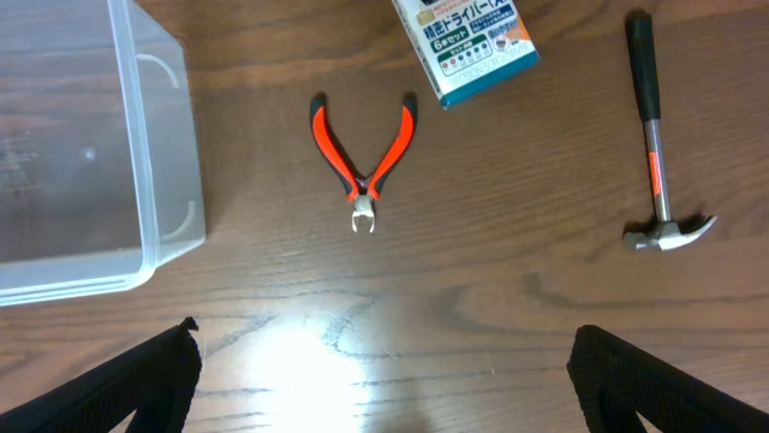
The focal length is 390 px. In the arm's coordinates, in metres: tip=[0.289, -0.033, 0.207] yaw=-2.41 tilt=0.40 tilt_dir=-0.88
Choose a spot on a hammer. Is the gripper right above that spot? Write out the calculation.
Hammer: at (668, 235)
Going straight down, the gripper lands at: (376, 250)
Error right in the image ≈ 0.226 m
Error up in the image ≈ 0.015 m
Image right, in the arm's axes = (cos(yaw), sin(yaw)) = (cos(-2.41), sin(-2.41)) = (-0.744, -0.668)
Image up, in the arm's axes = (-sin(yaw), cos(yaw)) = (0.668, -0.744)
Move = error right * image right + error up * image up = 0.226 * (-0.744, -0.668) + 0.015 * (0.668, -0.744) = (-0.158, -0.162) m
New position = tip + move = (0.289, -0.033) + (-0.158, -0.162) = (0.131, -0.195) m
Length of the move = sqrt((-0.158)^2 + (-0.162)^2) = 0.226 m
Lined up (within 0.02 m)? 0.226 >= 0.02, so no
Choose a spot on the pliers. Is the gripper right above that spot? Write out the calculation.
Pliers: at (362, 188)
Going straight down, the gripper lands at: (376, 250)
Error right in the image ≈ -0.012 m
Error up in the image ≈ 0.050 m
Image right, in the arm's axes = (cos(yaw), sin(yaw)) = (cos(-2.41), sin(-2.41)) = (-0.744, -0.668)
Image up, in the arm's axes = (-sin(yaw), cos(yaw)) = (0.668, -0.744)
Move = error right * image right + error up * image up = -0.012 * (-0.744, -0.668) + 0.050 * (0.668, -0.744) = (0.042, -0.029) m
New position = tip + move = (0.289, -0.033) + (0.042, -0.029) = (0.331, -0.062) m
Length of the move = sqrt(0.042^2 + (-0.029)^2) = 0.051 m
Lined up (within 0.02 m)? 0.051 >= 0.02, so no
